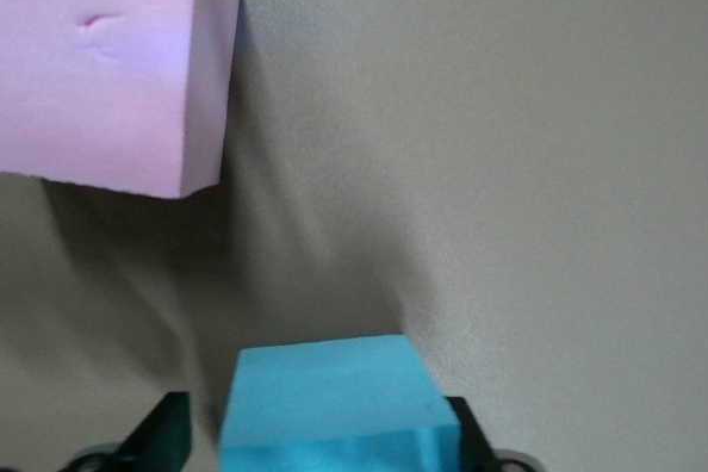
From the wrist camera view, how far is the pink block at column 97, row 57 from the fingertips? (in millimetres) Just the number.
130

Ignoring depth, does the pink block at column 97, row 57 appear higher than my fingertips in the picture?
yes

